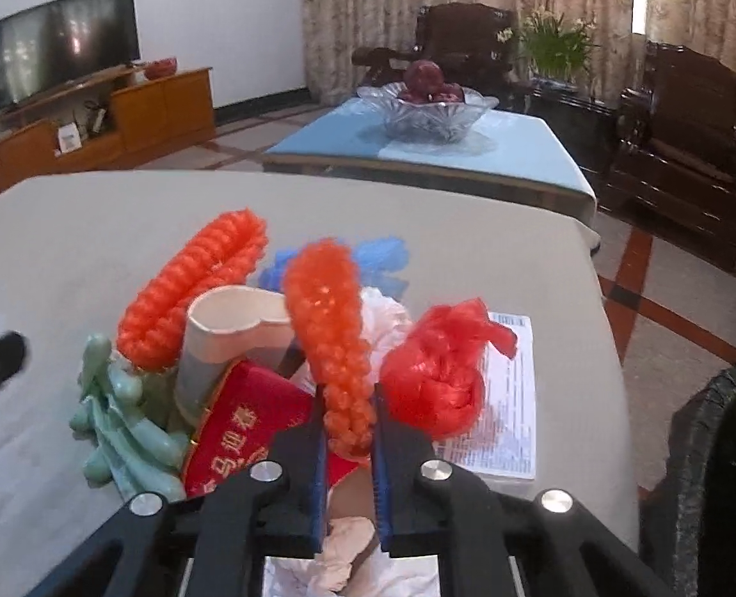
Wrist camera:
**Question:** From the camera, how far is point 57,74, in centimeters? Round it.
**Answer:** Point 57,74 sits about 169cm away.

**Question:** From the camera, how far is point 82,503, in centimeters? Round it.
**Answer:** Point 82,503 sits about 17cm away.

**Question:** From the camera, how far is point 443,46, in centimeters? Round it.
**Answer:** Point 443,46 sits about 237cm away.

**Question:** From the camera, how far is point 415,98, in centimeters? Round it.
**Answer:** Point 415,98 sits about 68cm away.

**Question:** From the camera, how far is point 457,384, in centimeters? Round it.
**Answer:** Point 457,384 sits about 18cm away.

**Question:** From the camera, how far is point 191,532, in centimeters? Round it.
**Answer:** Point 191,532 sits about 6cm away.

